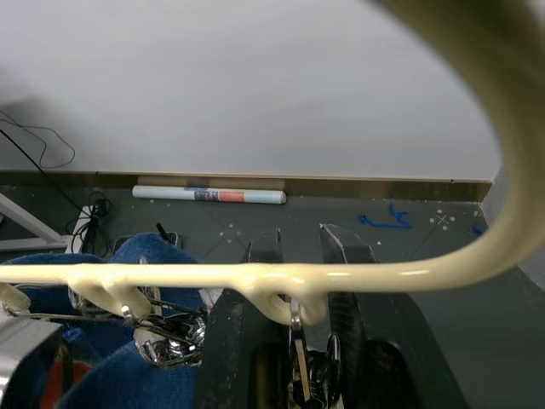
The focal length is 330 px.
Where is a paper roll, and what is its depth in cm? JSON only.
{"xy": [208, 194], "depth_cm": 125.2}
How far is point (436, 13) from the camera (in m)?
0.103
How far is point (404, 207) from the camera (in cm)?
113.5
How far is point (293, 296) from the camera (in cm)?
6.3
